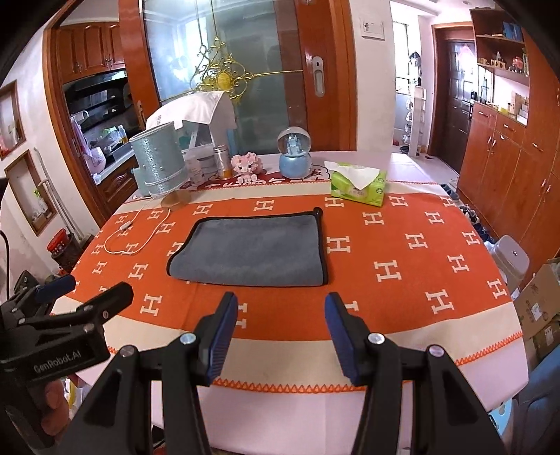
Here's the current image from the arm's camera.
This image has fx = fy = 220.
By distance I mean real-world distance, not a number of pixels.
Question: The spot at pixel (338, 245) to the spot at pixel (225, 61), how far? Answer in a sentence.
Answer: That's roughly 777 millimetres.

Question: The spot at pixel (152, 149) to the spot at pixel (309, 97), how far? Answer in a sentence.
Answer: That's roughly 571 millimetres.

Question: The spot at pixel (275, 139) to the spot at pixel (293, 152), how far? Answer in a sentence.
Answer: That's roughly 307 millimetres.

Question: Estimate how far from the lens the spot at pixel (293, 152) is. Answer in a sentence.
Answer: I'd estimate 598 millimetres.

Question: Judge whether the spot at pixel (338, 245) lies more than 900 millimetres away from the camera. Yes or no?
Answer: no

Question: Tell me the distance from the camera to the spot at pixel (309, 97). Answer in a sentence.
Answer: It's 695 millimetres away.

Question: How much larger is the depth of the spot at pixel (275, 139) than that of the spot at pixel (152, 149)? Answer in a sentence.
Answer: The gap is 403 millimetres.

